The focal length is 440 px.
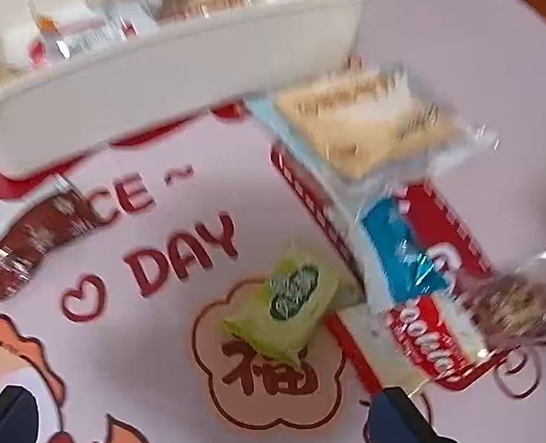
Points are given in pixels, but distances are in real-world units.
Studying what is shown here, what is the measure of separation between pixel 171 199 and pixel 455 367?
0.199 meters

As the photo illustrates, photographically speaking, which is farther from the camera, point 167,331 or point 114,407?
point 167,331

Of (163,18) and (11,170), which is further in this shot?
(163,18)

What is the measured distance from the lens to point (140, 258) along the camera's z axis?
25.2 centimetres

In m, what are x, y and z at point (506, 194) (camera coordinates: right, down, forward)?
(0.185, -0.025, 0.311)

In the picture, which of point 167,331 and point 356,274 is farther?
point 356,274

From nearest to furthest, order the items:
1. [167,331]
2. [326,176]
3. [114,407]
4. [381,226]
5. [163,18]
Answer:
[114,407]
[167,331]
[381,226]
[326,176]
[163,18]

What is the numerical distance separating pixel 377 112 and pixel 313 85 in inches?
2.18

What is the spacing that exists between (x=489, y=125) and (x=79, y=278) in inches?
13.81

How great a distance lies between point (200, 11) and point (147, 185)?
0.553ft

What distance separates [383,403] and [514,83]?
42.4cm

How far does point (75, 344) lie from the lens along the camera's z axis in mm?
219

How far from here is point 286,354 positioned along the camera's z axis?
216mm

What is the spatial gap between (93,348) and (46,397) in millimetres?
39

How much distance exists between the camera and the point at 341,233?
0.862 ft

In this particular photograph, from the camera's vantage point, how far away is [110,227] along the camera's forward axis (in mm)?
262

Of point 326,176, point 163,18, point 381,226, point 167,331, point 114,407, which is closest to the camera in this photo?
point 114,407

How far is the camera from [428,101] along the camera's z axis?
0.292m

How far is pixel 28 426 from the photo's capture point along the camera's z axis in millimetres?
88

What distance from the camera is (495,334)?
227 millimetres

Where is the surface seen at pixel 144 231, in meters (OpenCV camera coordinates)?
(-0.079, 0.006, 0.262)

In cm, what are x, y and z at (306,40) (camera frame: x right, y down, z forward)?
(2.8, -13.4, 30.6)

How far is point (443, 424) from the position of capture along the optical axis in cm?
21.4
